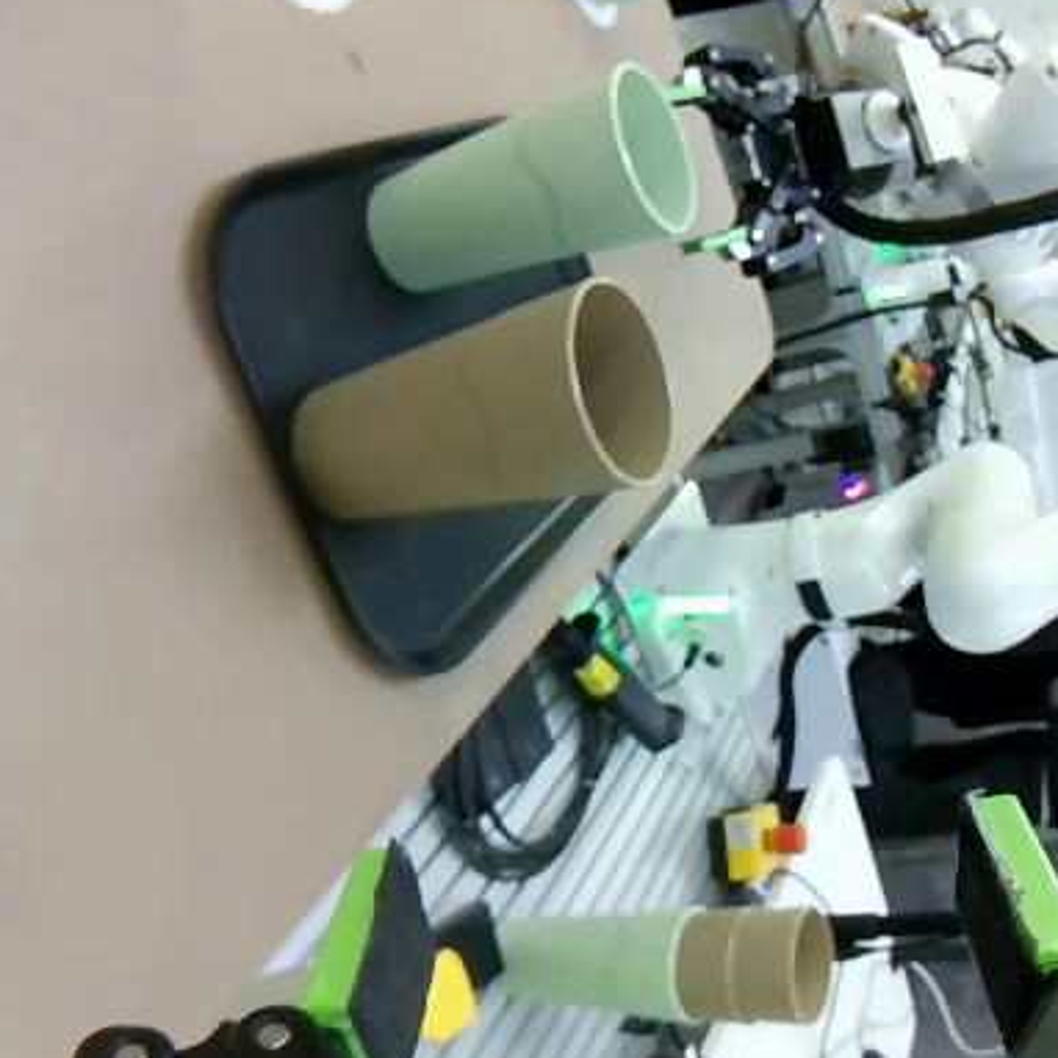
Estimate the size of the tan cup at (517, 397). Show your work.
Physical size ≈ 16.5 cm
Edge pixels: (293, 429), (666, 376)
Size in pixels = √((666 − 293)² + (429 − 376)²) = 377 px
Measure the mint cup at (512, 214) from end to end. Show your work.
Physical size ≈ 16.5 cm
Edge pixels: (388, 274), (683, 134)
Size in pixels = √((683 − 388)² + (274 − 134)²) = 327 px
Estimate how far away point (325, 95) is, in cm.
46.4
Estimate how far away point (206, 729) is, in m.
0.363
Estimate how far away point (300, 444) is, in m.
0.419
